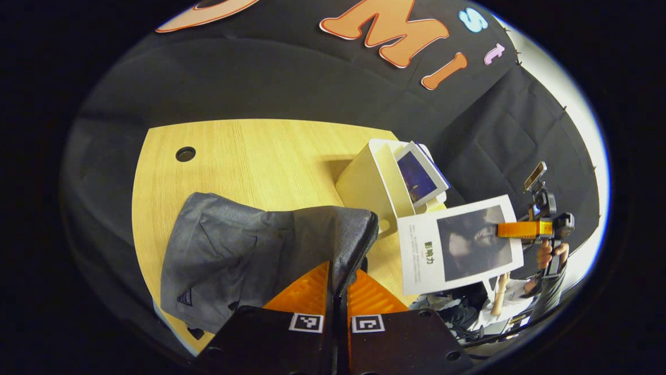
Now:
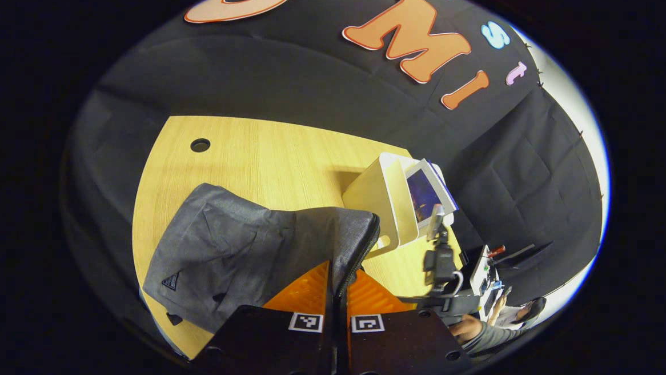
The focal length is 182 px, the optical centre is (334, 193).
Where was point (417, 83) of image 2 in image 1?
[397, 67]
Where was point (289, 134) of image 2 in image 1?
[273, 130]
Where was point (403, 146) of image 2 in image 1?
[388, 128]
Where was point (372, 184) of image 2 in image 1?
[364, 171]
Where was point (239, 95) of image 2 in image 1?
[217, 97]
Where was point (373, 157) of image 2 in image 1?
[361, 144]
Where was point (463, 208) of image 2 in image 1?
[453, 183]
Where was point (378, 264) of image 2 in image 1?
[379, 249]
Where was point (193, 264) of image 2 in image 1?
[202, 277]
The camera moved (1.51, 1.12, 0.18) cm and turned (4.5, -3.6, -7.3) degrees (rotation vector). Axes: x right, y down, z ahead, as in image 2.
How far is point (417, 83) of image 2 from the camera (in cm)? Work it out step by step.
Match in image 1: (397, 67)
Lens distortion: too large to triangulate
Estimated depth ≈ 48.0 cm
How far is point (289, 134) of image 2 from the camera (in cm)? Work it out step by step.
Match in image 1: (273, 130)
Lens distortion: too large to triangulate
Estimated depth ≈ 58.6 cm
